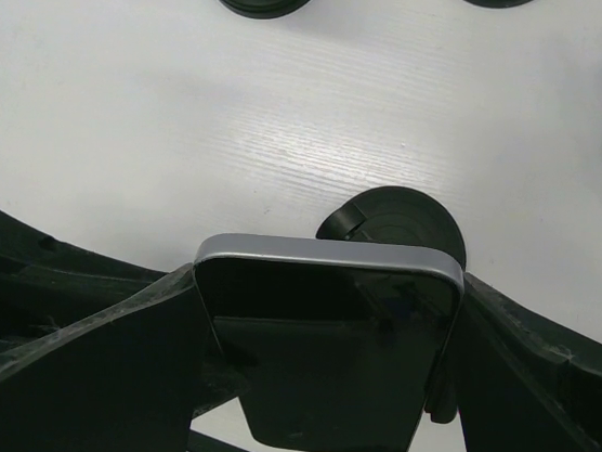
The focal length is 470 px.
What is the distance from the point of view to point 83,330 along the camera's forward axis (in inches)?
3.70

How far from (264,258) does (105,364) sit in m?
0.044

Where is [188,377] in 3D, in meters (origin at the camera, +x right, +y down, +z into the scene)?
(-0.029, 0.039, 0.124)

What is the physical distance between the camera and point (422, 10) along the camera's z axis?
1.205 feet

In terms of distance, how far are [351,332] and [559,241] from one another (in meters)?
0.283

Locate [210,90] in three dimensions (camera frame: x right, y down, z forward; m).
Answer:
(-0.076, -0.116, 0.405)

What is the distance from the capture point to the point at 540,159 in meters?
0.346

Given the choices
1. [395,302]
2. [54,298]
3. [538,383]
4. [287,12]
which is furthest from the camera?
[287,12]

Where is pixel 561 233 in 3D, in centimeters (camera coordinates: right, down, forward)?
(19.9, 0.6, 34.2)

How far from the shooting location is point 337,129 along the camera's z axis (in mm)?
381

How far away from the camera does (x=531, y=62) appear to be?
1.144 ft

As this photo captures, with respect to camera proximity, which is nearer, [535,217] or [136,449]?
[136,449]

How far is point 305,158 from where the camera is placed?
0.386 metres

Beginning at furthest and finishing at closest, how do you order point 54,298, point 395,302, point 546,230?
1. point 546,230
2. point 54,298
3. point 395,302

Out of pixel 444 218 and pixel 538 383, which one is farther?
pixel 444 218

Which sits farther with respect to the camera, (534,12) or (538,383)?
(534,12)

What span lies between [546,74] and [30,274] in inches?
14.20

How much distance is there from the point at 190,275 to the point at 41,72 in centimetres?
40.5

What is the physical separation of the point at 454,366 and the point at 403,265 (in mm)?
43

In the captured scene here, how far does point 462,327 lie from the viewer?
0.120 m

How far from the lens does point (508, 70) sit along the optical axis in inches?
13.87

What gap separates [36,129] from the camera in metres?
0.440

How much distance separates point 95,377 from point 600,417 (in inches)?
2.94
